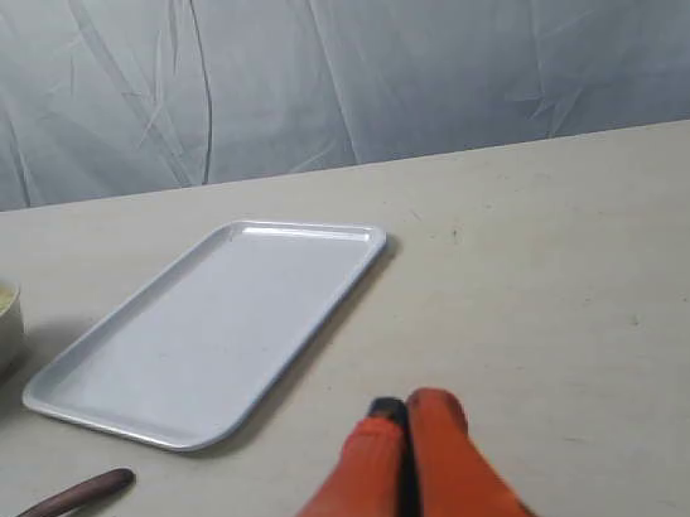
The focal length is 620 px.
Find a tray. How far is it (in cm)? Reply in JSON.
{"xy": [213, 331], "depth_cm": 48.0}
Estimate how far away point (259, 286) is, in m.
0.519
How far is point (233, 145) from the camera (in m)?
0.848
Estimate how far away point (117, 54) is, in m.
0.802
